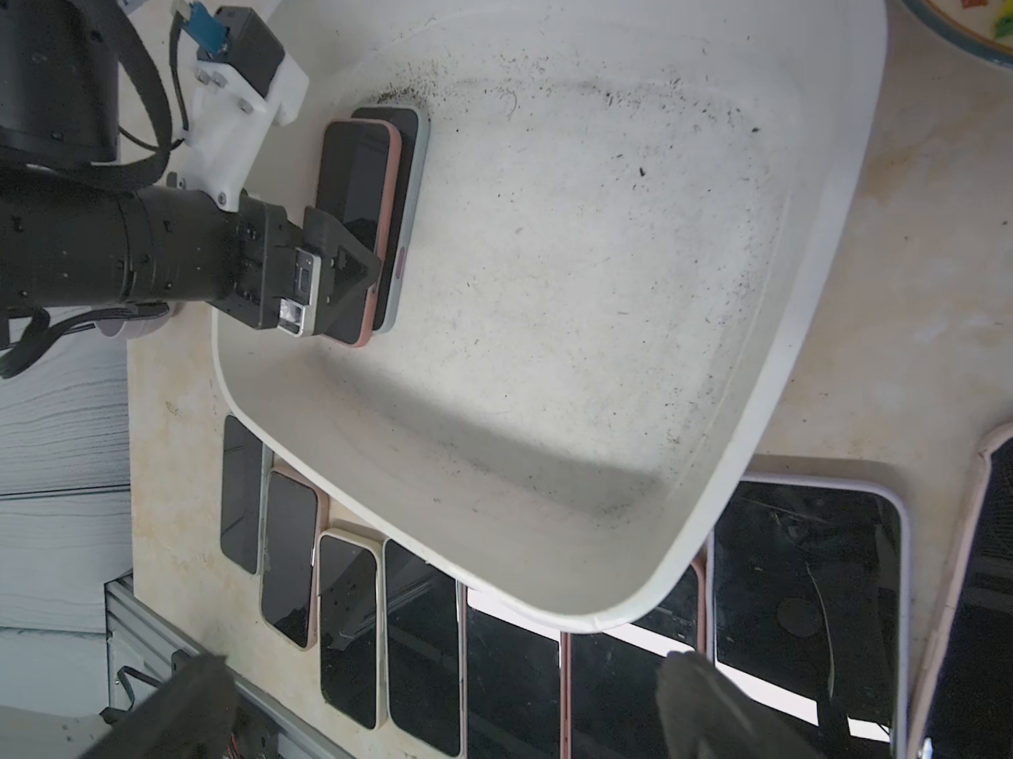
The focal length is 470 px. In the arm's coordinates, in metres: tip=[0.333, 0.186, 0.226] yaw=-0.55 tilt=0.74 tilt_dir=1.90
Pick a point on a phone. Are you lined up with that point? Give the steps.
Phone: pixel (361, 145)
Spot straight below the gripper: (664, 479)
Gap right in the picture ≈ -0.202 m
Gap up in the picture ≈ 0.211 m
Picture right, in the arm's axes = (cos(yaw), sin(yaw)) = (cos(-0.55), sin(-0.55)) = (0.853, -0.523)
Picture up, in the arm's axes = (-sin(yaw), cos(yaw)) = (0.523, 0.853)
Move = gap right × picture right + gap up × picture up = -0.202 × (0.853, -0.523) + 0.211 × (0.523, 0.853) = (-0.062, 0.286) m
Goal = tip + move = (0.333, 0.186) + (-0.062, 0.286) = (0.271, 0.472) m
Length of the move = √((-0.062)² + 0.286²) = 0.293 m
Lined up (within 0.02 m)? 0.293 ≥ 0.02, so no
